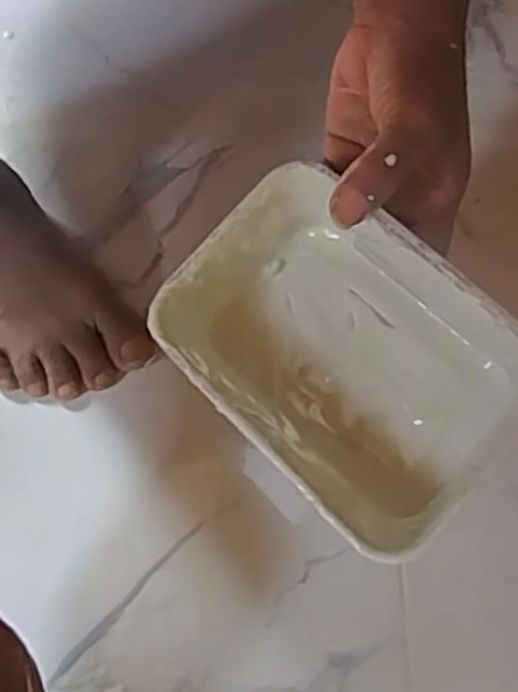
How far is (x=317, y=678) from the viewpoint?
1.469 feet

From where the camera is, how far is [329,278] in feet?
1.31

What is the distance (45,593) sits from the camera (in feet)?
1.54

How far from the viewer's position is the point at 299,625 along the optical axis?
457mm

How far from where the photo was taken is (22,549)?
479mm

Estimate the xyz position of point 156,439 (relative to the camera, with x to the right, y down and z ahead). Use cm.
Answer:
(-6.4, 5.6, 49.6)

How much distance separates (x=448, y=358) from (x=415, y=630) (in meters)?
0.17

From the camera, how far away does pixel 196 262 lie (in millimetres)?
364

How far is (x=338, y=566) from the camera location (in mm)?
462

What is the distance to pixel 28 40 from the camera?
616mm

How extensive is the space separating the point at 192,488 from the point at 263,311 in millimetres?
141

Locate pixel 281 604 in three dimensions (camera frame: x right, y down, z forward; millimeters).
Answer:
(16, 148, 462)

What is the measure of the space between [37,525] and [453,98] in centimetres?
35.4

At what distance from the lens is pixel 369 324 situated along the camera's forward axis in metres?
0.39

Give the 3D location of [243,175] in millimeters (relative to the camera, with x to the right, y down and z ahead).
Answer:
(-10, -133, 549)

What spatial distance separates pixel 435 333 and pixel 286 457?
0.10 m
